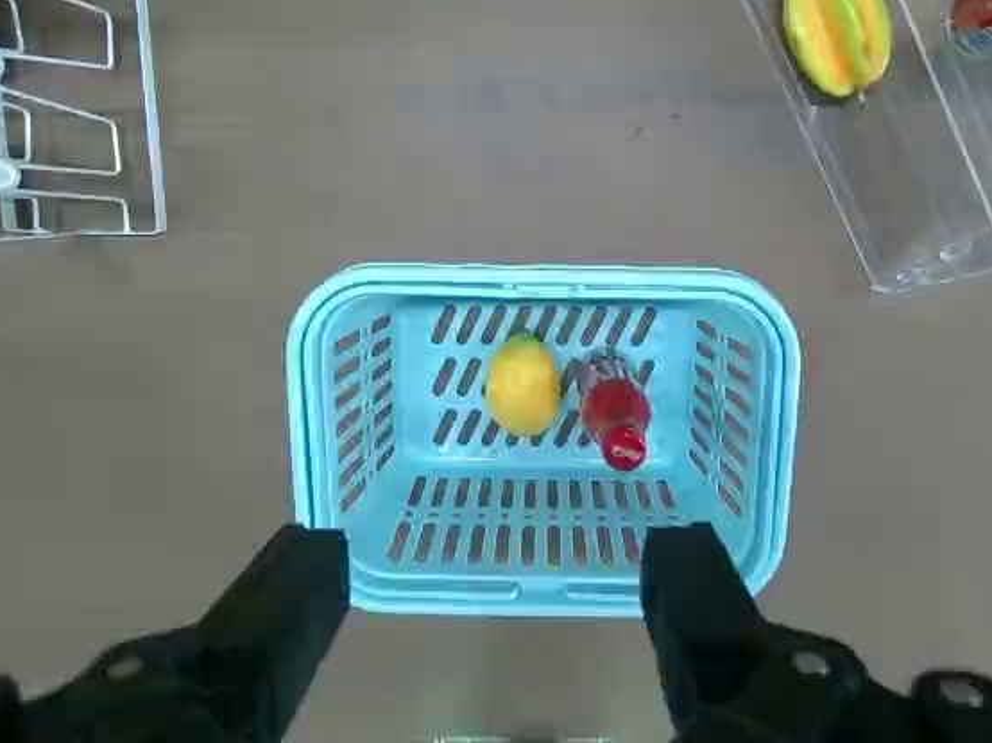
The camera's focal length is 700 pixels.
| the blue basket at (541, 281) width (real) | 32cm. |
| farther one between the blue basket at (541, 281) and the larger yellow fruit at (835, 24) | The larger yellow fruit. |
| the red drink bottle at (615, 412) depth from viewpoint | 46cm. |
